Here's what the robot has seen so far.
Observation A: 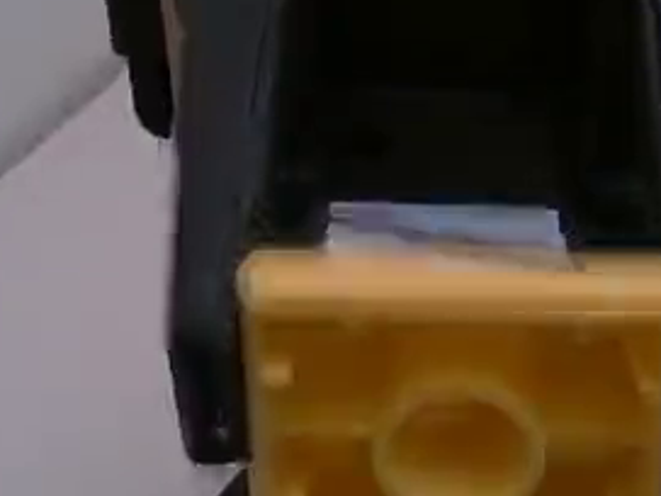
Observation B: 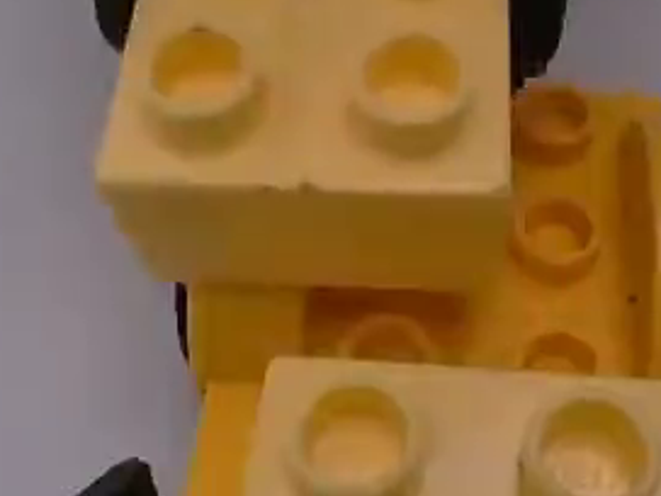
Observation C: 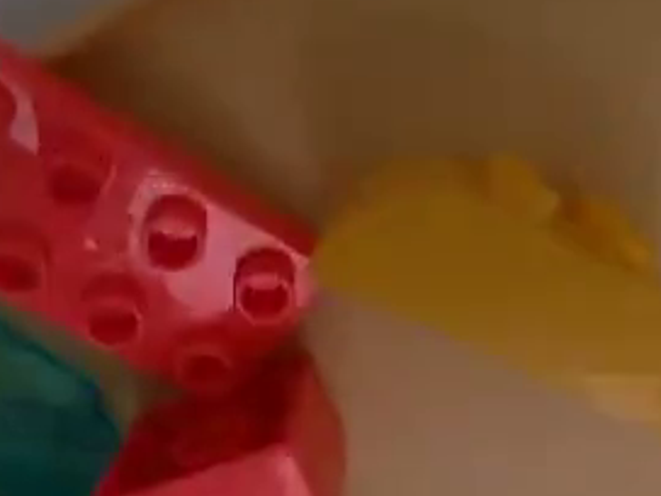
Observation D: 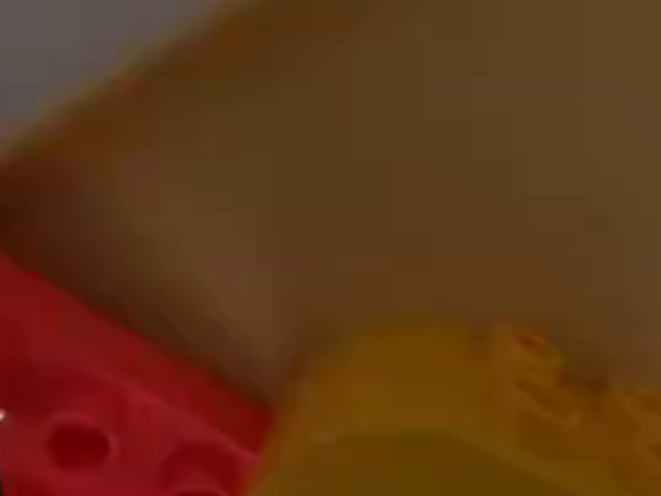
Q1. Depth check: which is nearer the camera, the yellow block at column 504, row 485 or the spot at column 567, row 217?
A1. The yellow block at column 504, row 485

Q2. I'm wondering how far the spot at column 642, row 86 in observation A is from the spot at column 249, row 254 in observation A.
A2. 3.8cm

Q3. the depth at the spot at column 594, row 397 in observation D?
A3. 11.4cm

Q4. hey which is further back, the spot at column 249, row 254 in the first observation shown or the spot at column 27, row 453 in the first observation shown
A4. The spot at column 27, row 453 in the first observation shown

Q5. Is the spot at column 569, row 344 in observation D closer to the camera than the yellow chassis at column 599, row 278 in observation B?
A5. Nope

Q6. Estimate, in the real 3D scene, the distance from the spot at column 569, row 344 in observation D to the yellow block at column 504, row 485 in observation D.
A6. 3.2cm

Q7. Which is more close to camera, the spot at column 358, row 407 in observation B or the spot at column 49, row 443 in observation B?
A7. The spot at column 358, row 407 in observation B

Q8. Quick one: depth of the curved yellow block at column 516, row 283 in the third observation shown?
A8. 13.3cm

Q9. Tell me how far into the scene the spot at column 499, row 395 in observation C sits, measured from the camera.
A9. 16.8cm

